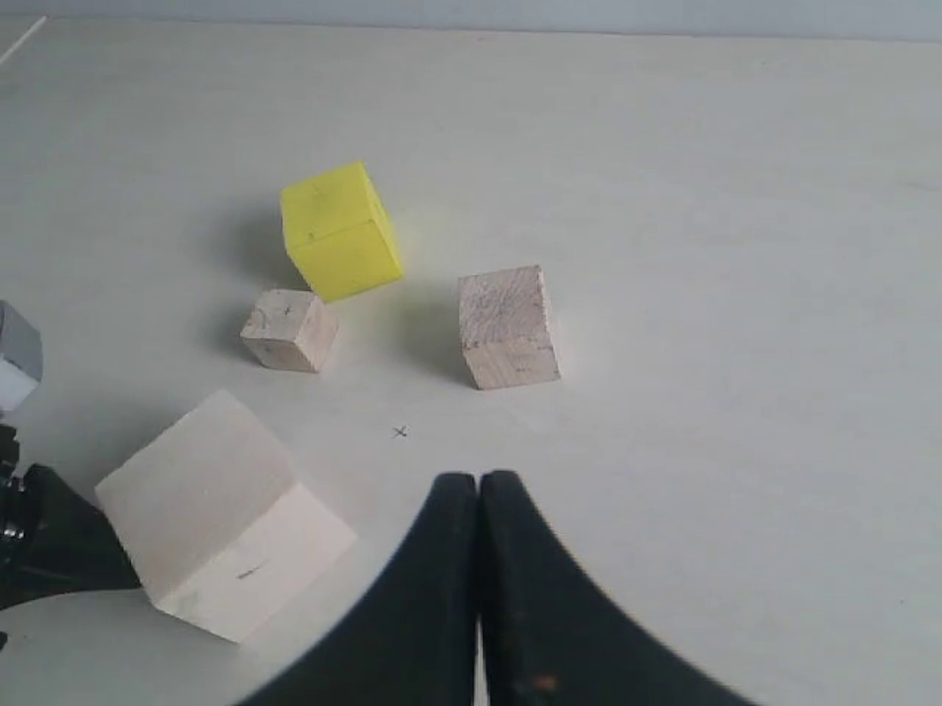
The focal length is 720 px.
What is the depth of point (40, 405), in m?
0.523
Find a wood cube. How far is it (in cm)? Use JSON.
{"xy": [224, 530], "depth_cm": 33.3}
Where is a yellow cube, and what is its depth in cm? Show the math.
Position in the image: (339, 228)
Opposite edges: (318, 176), (358, 292)
Span in pixels = sqrt((358 - 318)^2 + (292 - 176)^2) = 123 px
Physical span ≈ 8.2 cm
Distance from the camera = focal length * physical span / span in pixels = 720 * 8.2 / 123 = 48.0 cm
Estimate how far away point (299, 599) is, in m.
0.393
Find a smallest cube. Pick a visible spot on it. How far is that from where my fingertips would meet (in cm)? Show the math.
Where the fingertips would meet: at (477, 526), depth ≈ 12.0 cm
Smallest cube: at (289, 331), depth ≈ 45.3 cm
Forward = object depth - fingertip depth = 45.3 - 12.0 = 33.3 cm
Right of the fingertips ≈ -11.3 cm
Down from the fingertips ≈ -2.9 cm
Total distance = sqrt(forward^2 + right^2 + down^2) = sqrt(33.3^2 + (-11.3)^2 + (-2.9)^2) = 35.3 cm
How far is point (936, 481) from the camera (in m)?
0.349
